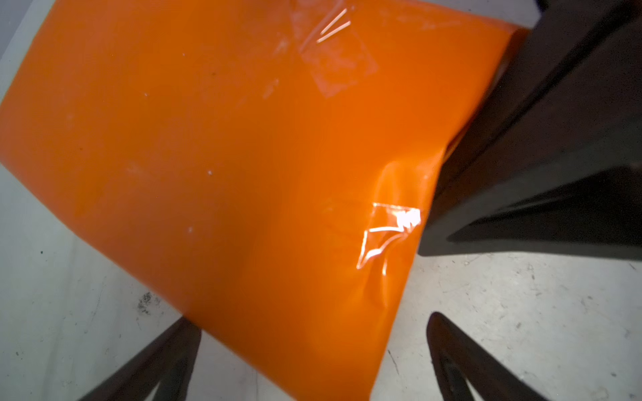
### Length of the straight line joining the paper seen at (226, 156) and the spot at pixel (304, 42)?
It comes to 4.7 cm.

### Is the paper seen at (226, 156) less than 10 cm out from the lens? (Y/N)
Y

### From this vantage point, how far off is the spot at pixel (125, 237)?
Roughly 9.0 cm.

### Please determine whether the spot at pixel (304, 42) is closer to the camera than the spot at pixel (559, 305). (Y/N)
Y

### Please verify whether the lens is less than 20 cm from the spot at pixel (192, 347). (Y/N)
Y

